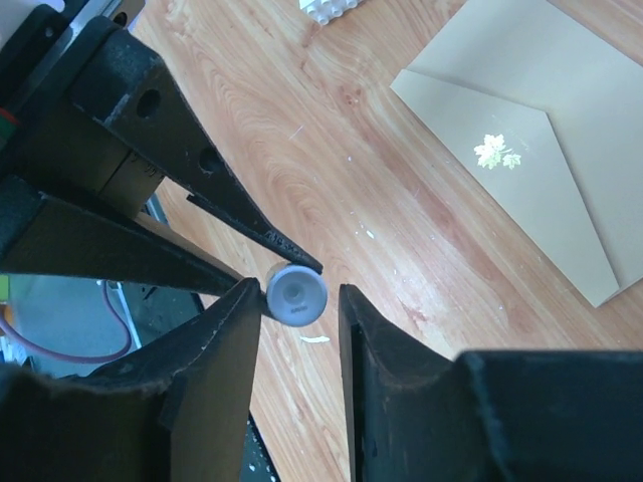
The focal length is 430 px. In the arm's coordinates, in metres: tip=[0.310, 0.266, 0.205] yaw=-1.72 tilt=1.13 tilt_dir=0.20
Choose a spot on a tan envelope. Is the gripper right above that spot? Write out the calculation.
Tan envelope: pixel (622, 190)
Going straight down, the gripper lands at: (472, 294)
Error right in the picture ~ 0.092 m
Error up in the picture ~ 0.059 m
Picture right, in the arm's axes = (cos(yaw), sin(yaw)) = (cos(-1.72), sin(-1.72)) = (-0.149, -0.989)
Picture up, in the arm's axes = (-sin(yaw), cos(yaw)) = (0.989, -0.149)
Move = error right * picture right + error up * picture up = 0.092 * (-0.149, -0.989) + 0.059 * (0.989, -0.149) = (0.045, -0.100) m
Goal = tip + move = (0.310, 0.266) + (0.045, -0.100) = (0.355, 0.166) m
Distance to move = sqrt(0.045**2 + (-0.100)**2) = 0.110 m
Lined up (within 0.02 m)? 0.110 >= 0.02, so no
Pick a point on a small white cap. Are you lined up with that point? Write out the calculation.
Small white cap: pixel (296, 291)
Going straight down, the gripper lands at: (472, 294)
Error right in the picture ~ 0.006 m (measured in the arm's xy plane; from this camera angle, the point appears left of the landing spot)
Error up in the picture ~ -0.001 m
Picture right, in the arm's axes = (cos(yaw), sin(yaw)) = (cos(-1.72), sin(-1.72)) = (-0.149, -0.989)
Picture up, in the arm's axes = (-sin(yaw), cos(yaw)) = (0.989, -0.149)
Move = error right * picture right + error up * picture up = 0.006 * (-0.149, -0.989) + (-0.001) * (0.989, -0.149) = (-0.002, -0.006) m
Goal = tip + move = (0.310, 0.266) + (-0.002, -0.006) = (0.308, 0.260) m
Distance to move = sqrt((-0.002)**2 + (-0.006)**2) = 0.006 m
Lined up (within 0.02 m)? 0.006 < 0.02, so yes
